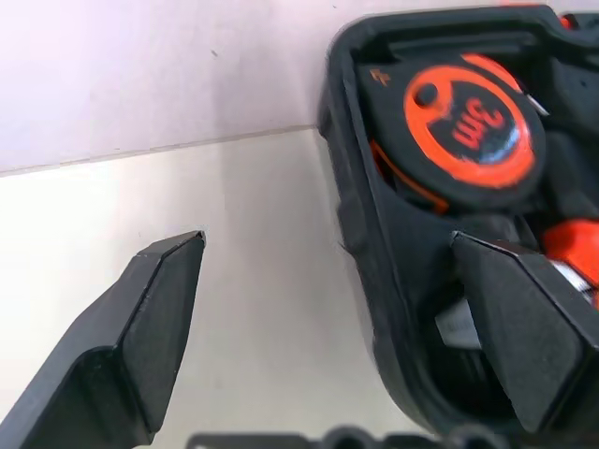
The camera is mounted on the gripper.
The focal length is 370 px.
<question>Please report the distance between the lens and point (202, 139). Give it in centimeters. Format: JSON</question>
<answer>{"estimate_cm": 13.1}</answer>
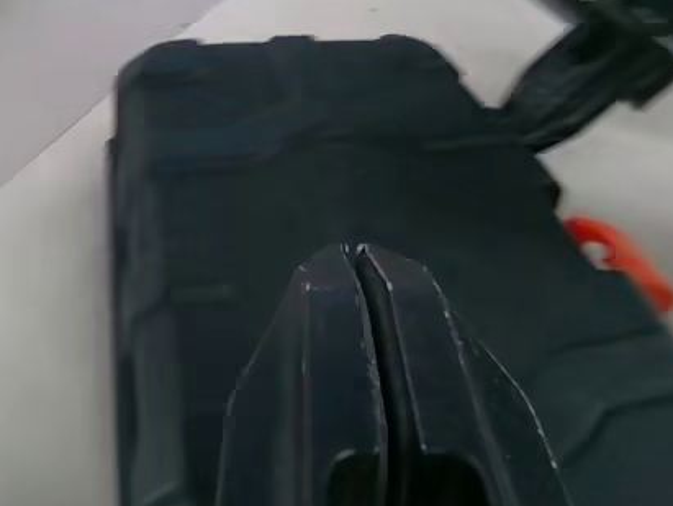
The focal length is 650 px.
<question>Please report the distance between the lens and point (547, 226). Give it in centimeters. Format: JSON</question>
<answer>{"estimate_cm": 19.8}</answer>
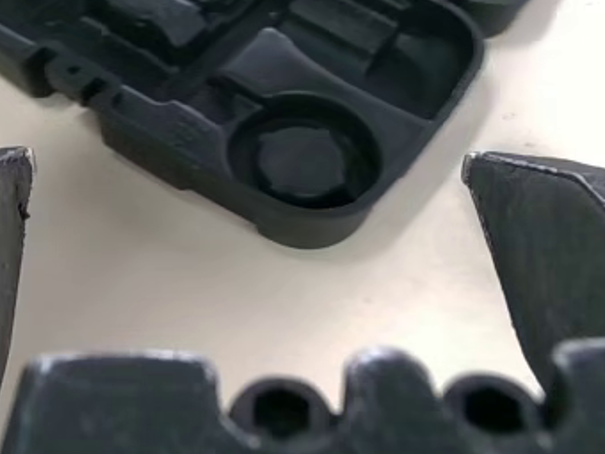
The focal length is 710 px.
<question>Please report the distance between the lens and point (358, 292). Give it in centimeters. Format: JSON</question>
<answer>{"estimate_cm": 23.9}</answer>
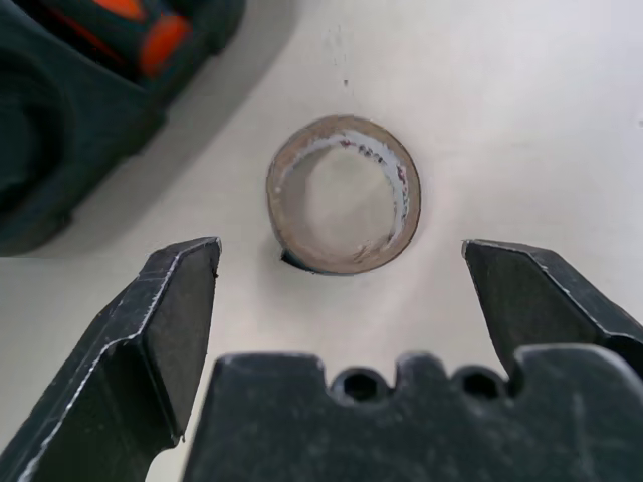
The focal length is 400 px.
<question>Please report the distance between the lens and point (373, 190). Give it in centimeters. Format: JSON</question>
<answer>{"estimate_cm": 13.0}</answer>
